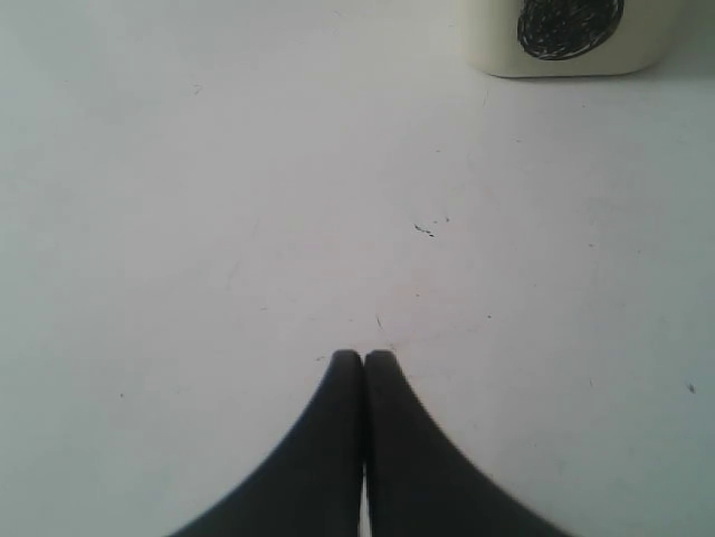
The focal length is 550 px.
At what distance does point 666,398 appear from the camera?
238 millimetres

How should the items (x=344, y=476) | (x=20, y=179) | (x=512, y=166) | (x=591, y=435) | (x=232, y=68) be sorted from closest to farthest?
(x=344, y=476)
(x=591, y=435)
(x=512, y=166)
(x=20, y=179)
(x=232, y=68)

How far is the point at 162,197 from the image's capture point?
0.369m

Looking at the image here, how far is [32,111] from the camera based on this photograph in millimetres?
468

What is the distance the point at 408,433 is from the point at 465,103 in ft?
1.202

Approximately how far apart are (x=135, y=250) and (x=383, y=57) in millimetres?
270

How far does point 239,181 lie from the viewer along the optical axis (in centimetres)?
37.4

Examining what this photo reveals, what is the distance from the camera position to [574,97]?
0.406 meters

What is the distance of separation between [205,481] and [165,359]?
69 millimetres

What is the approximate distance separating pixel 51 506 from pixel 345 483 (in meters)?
0.218

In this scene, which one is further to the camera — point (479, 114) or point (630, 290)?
point (479, 114)

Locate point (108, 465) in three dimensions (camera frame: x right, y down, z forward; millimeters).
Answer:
(-106, 96, 240)

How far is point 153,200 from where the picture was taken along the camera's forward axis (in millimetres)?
367

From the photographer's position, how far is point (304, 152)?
1.282 feet

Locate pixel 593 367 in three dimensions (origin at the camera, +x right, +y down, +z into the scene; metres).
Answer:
(0.108, 0.056, 0.252)

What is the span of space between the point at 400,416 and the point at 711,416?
20.5 cm

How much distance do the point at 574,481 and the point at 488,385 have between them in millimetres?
50

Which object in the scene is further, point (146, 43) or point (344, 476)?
point (146, 43)

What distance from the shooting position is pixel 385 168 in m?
0.370

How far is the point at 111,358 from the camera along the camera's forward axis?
0.279 meters

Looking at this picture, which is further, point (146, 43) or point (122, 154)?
point (146, 43)

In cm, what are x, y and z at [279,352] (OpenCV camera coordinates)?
(-3.7, 5.4, 27.3)

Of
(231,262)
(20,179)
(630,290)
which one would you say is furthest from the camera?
(20,179)
